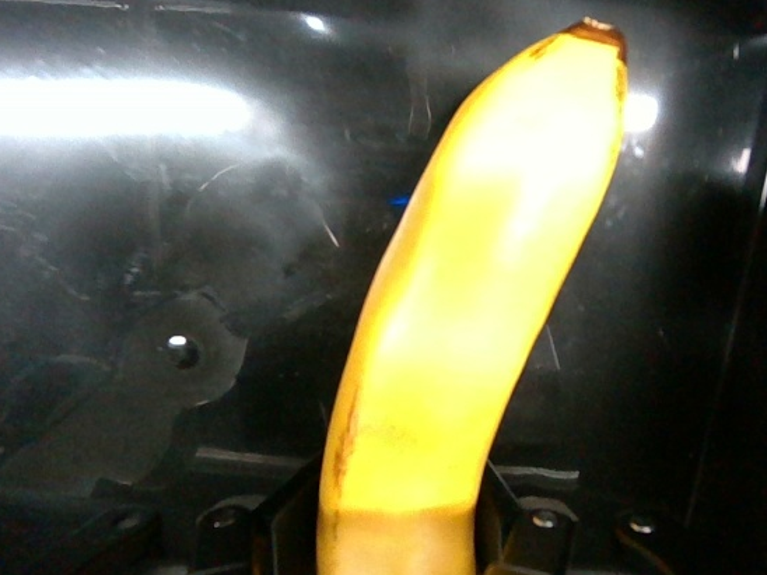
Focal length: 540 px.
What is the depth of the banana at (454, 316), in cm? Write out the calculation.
True size ≈ 3.5 cm
Edges: (372, 289), (534, 342)
Size in the image = √((534 − 372)² + (342 − 289)²) = 170 px
Depth = focal length × true size ÷ size in the image = 540 × 3.5 ÷ 170 = 11.1 cm
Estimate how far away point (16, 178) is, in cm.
13.8
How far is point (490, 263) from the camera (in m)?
0.105
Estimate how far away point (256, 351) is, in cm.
14.8
